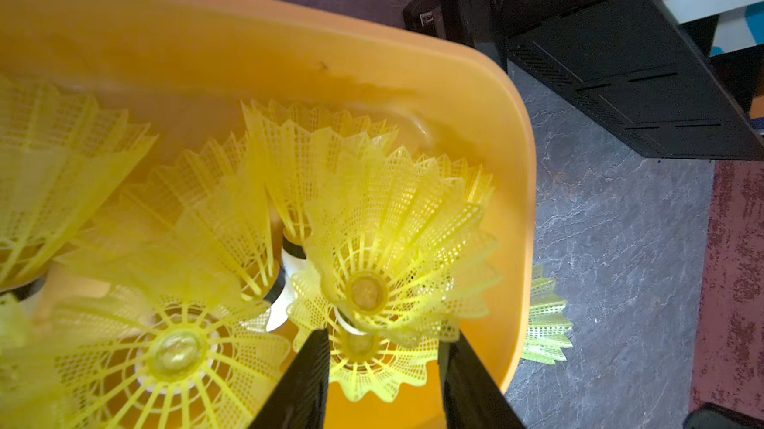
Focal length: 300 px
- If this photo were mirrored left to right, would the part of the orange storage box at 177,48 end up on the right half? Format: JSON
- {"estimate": "yes"}
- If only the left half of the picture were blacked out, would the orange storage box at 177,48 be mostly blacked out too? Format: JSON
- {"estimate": "yes"}
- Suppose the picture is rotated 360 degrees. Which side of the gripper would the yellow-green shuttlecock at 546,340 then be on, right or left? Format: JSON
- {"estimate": "right"}
